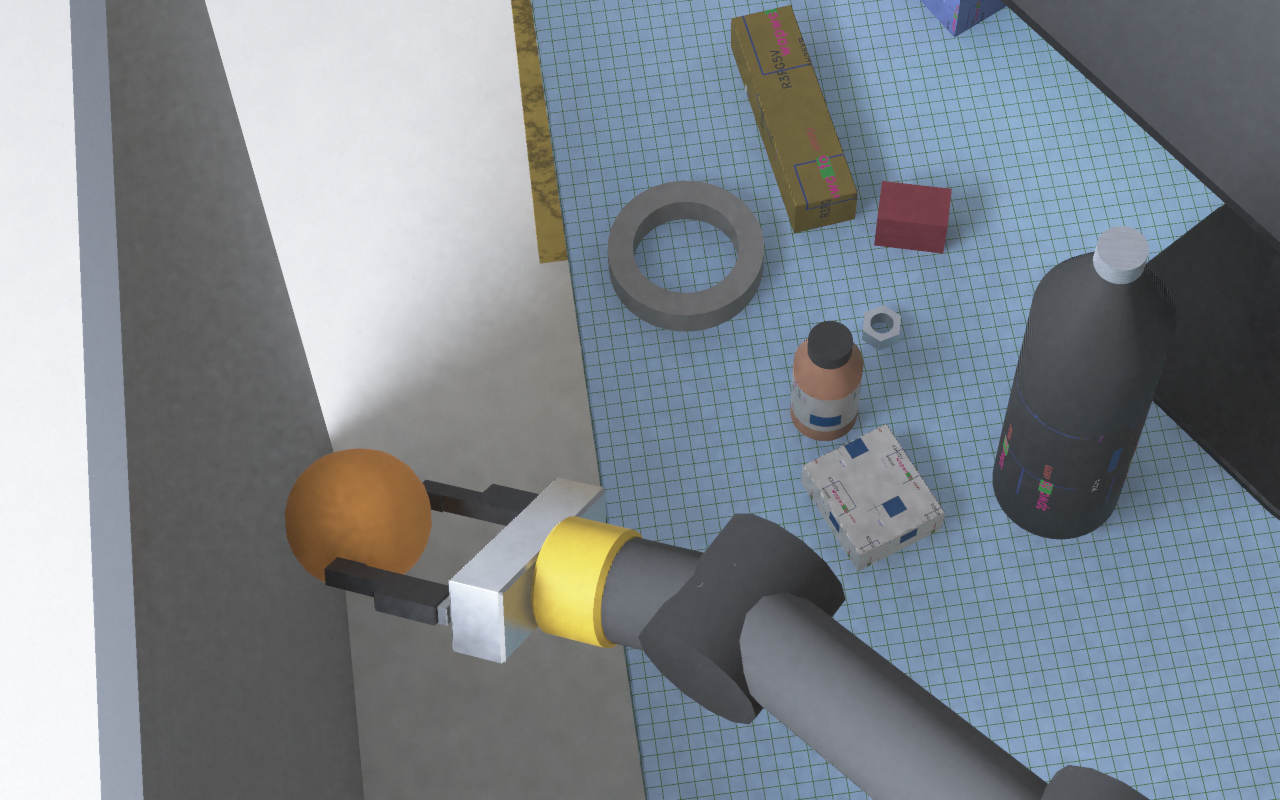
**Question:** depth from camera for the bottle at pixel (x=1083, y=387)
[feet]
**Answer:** 5.1

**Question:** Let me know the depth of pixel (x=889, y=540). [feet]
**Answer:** 5.6

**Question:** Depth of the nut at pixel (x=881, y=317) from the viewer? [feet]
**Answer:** 5.9

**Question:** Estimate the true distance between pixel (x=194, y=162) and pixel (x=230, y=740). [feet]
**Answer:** 1.4

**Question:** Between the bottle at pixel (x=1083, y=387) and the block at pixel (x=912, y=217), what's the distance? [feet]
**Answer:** 1.0

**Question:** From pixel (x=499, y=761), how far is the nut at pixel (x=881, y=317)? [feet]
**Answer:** 2.8

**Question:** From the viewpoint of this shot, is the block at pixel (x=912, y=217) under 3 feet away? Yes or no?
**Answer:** no

